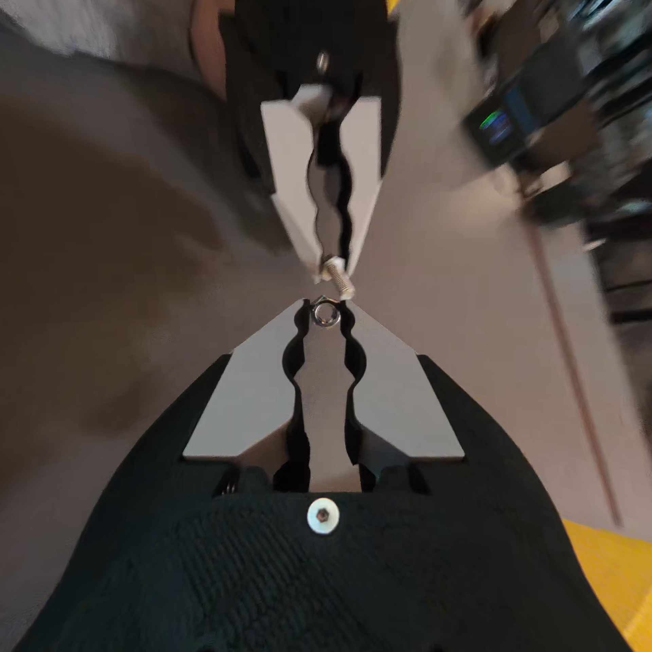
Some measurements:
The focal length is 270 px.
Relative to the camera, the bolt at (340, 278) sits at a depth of 0.178 meters.
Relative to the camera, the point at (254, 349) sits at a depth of 0.099 meters.
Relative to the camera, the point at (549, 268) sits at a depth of 0.408 meters.
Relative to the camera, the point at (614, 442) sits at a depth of 0.432 meters.
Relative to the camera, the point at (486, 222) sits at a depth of 0.348 meters.
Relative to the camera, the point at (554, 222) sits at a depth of 0.405 meters.
